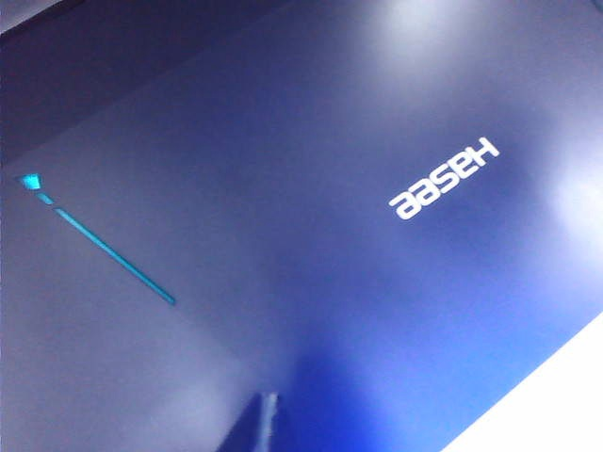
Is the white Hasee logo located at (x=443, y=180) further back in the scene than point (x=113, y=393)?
yes
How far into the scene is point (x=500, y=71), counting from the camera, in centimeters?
About 18.4 centimeters from the camera.
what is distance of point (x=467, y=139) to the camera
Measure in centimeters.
About 17.3 centimeters.
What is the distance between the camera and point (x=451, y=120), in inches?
Somewhere near 7.0 inches.
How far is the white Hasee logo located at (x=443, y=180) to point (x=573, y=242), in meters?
Estimated: 0.052 meters.
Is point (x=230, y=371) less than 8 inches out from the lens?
yes
